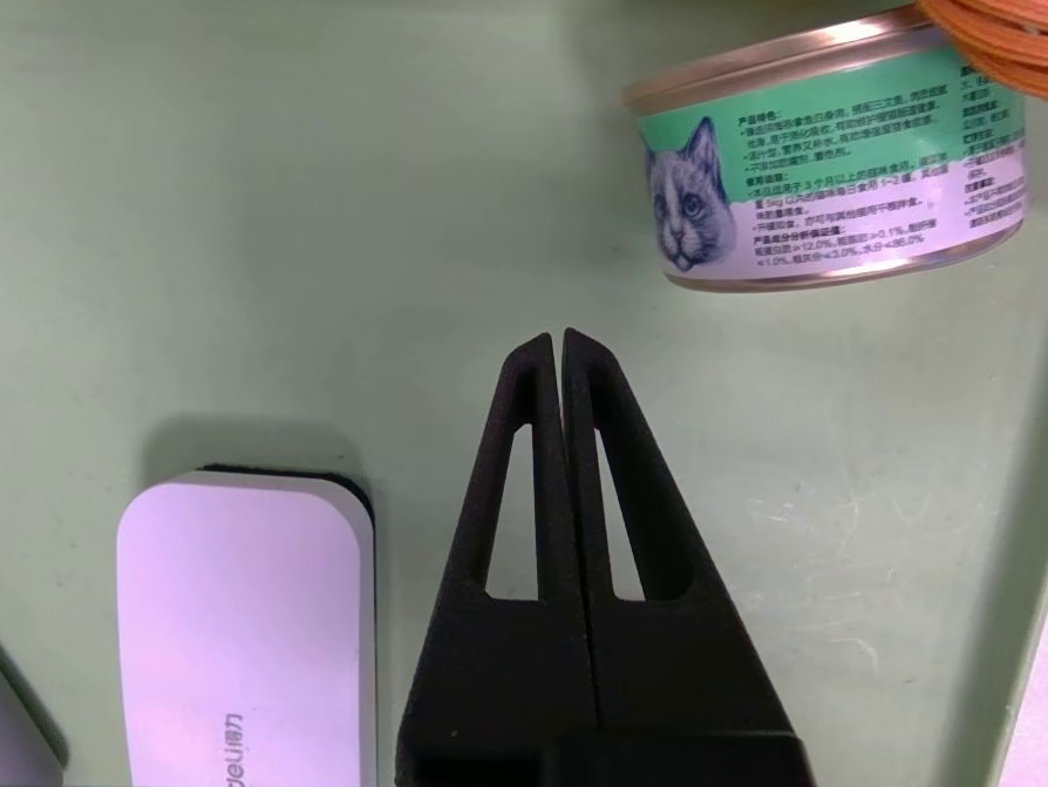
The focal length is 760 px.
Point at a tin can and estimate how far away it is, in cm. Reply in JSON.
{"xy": [831, 156], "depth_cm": 11.0}
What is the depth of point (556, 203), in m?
0.176
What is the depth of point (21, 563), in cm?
21.7
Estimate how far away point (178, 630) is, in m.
0.181
